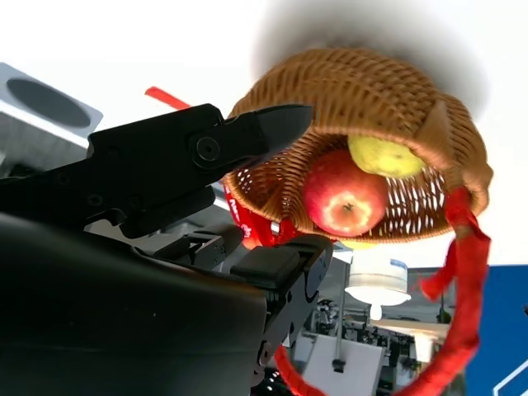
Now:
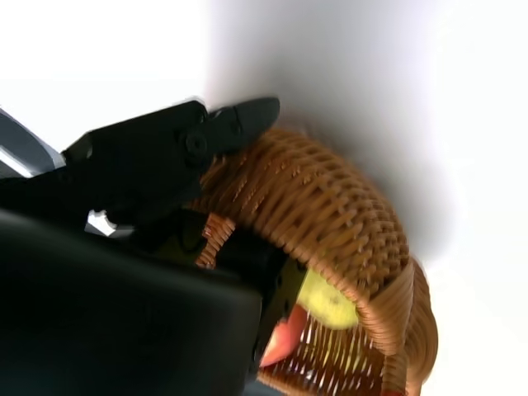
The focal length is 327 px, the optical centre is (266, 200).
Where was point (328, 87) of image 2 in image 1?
[325, 16]
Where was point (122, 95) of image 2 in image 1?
[139, 56]
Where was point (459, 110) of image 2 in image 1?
[430, 15]
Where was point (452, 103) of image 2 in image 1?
[425, 10]
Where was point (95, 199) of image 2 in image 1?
on the gripper
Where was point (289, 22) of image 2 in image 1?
out of view
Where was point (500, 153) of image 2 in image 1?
[464, 42]
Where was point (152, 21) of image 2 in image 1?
out of view
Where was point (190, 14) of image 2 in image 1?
out of view
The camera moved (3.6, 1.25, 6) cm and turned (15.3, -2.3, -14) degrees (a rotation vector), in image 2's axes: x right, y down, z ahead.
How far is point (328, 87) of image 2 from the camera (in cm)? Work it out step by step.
Same point in image 1: (325, 16)
Lens distortion: small
Corrected for the turn = (325, 16) rotated by (-15.3, 2.3, 14) degrees = (361, 135)
Parallax in y = 135 - 87 = 48 px
Pixels from centre = 135 - 200 = -65 px
Depth = (focal length × move down - pixels from centre × move ahead) / parallax = (327 × 1.25 - (-65) × 6) / 48 = (408.75 - (-390)) / 48 = 798.75 / 48 = 16.6 cm
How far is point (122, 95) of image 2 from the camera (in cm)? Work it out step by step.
Same point in image 1: (139, 56)
Lens distortion: small
Corrected for the turn = (139, 56) rotated by (-15.3, 2.3, 14) degrees = (188, 130)
Parallax in x = 188 - 122 = 66 px
Pixels from centre = 188 - 266 = -78 px
Depth = (focal length × move right - pixels from centre × move ahead) / parallax = (327 × 3.6 - (-78) × 6) / 66 = (1177.2 - (-468)) / 66 = 1645.2 / 66 = 24.9 cm
